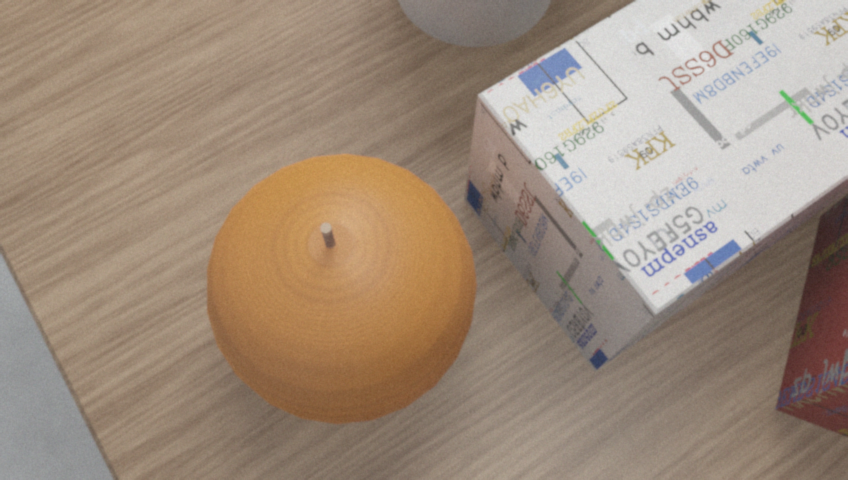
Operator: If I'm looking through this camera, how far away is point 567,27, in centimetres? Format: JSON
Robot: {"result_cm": 28.9}
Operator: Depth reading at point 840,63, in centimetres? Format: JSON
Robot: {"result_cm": 20.4}
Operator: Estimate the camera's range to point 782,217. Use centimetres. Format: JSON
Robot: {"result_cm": 18.8}
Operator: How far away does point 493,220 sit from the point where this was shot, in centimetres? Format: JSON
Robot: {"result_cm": 24.7}
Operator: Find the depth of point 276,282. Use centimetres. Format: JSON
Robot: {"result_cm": 18.4}
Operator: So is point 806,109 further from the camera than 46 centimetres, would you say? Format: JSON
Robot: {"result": false}
